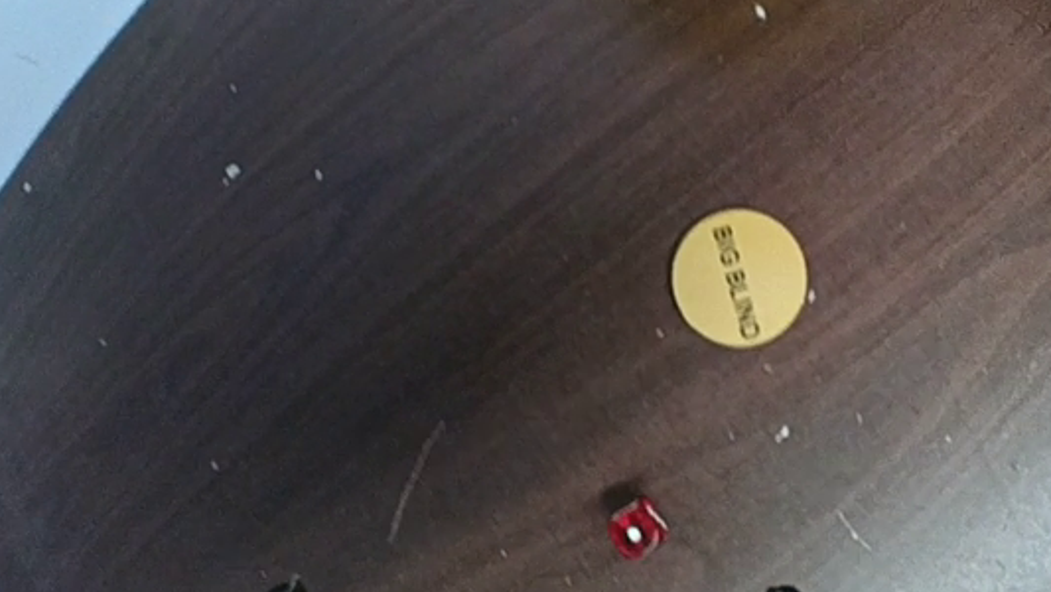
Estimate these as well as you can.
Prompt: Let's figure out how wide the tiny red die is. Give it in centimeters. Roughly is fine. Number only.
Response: 2

